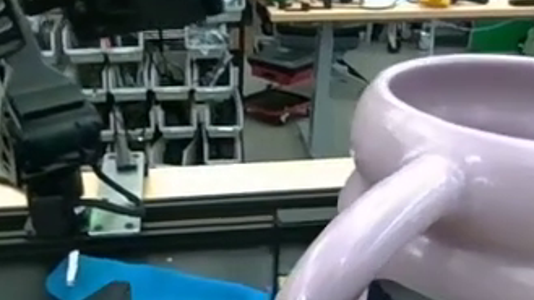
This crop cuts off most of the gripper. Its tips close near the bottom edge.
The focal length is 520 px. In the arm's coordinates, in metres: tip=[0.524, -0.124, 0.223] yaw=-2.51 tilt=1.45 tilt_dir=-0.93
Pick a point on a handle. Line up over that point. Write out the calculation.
Handle: pixel (401, 206)
Going straight down, the gripper lands: below the image
Offset right in the image ≈ 0.030 m
Offset up in the image ≈ 0.002 m
Image right, in the arm's axes = (cos(yaw), sin(yaw)) = (cos(-2.51), sin(-2.51)) = (-0.807, -0.590)
Image up, in the arm's axes = (-sin(yaw), cos(yaw)) = (0.590, -0.807)
Move = offset right · image right + offset up · image up = 0.030 · (-0.807, -0.590) + 0.002 · (0.590, -0.807) = (-0.023, -0.019) m
Goal = tip + move = (0.524, -0.124) + (-0.023, -0.019) = (0.501, -0.143) m
Distance to move = √((-0.023)² + (-0.019)²) = 0.030 m
Lined up before moving (within 0.02 m)? 0.030 ≥ 0.02, so no
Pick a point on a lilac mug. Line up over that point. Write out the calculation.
Lilac mug: pixel (528, 200)
Going straight down, the gripper lands: below the image
Offset right in the image ≈ 0.056 m
Offset up in the image ≈ 0.004 m
Image right, in the arm's axes = (cos(yaw), sin(yaw)) = (cos(-2.51), sin(-2.51)) = (-0.807, -0.590)
Image up, in the arm's axes = (-sin(yaw), cos(yaw)) = (0.590, -0.807)
Move = offset right · image right + offset up · image up = 0.056 · (-0.807, -0.590) + 0.004 · (0.590, -0.807) = (-0.043, -0.036) m
Goal = tip + move = (0.524, -0.124) + (-0.043, -0.036) = (0.481, -0.160) m
Distance to move = √((-0.043)² + (-0.036)²) = 0.056 m
Lined up before moving (within 0.02 m)? 0.056 ≥ 0.02, so no
